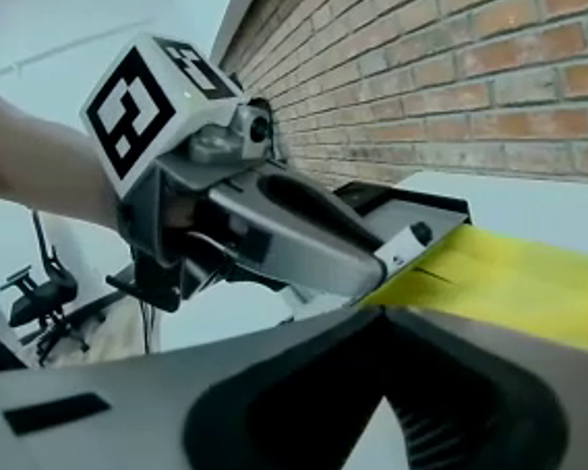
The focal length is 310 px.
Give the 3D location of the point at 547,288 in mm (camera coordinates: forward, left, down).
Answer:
(233, -225, 64)

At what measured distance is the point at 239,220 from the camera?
0.534 ft

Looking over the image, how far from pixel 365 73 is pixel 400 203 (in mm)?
445

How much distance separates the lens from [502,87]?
37.2 cm

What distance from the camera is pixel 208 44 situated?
1.522 metres

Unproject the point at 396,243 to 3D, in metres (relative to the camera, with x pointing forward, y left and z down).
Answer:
(0.168, -0.055, 0.006)

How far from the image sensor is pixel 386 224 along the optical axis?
37.5 centimetres

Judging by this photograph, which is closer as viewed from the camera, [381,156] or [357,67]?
[357,67]

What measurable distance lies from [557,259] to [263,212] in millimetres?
248

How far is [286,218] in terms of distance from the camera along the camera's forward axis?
0.168 meters

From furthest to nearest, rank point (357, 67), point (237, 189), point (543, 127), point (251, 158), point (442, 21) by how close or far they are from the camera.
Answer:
point (357, 67)
point (442, 21)
point (543, 127)
point (251, 158)
point (237, 189)

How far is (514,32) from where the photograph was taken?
0.302 metres

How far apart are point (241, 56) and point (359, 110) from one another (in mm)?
1106

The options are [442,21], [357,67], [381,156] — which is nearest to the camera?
[442,21]

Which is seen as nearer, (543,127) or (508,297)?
(508,297)

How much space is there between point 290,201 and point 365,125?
65.9 cm

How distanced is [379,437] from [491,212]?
343mm

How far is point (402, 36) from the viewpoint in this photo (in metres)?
0.505

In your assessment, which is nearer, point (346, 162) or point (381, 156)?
point (381, 156)

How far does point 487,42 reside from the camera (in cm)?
35.1

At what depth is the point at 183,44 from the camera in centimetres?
18.2

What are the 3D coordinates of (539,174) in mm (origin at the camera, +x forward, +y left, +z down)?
(391, -384, -78)

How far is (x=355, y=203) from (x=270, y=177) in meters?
0.246
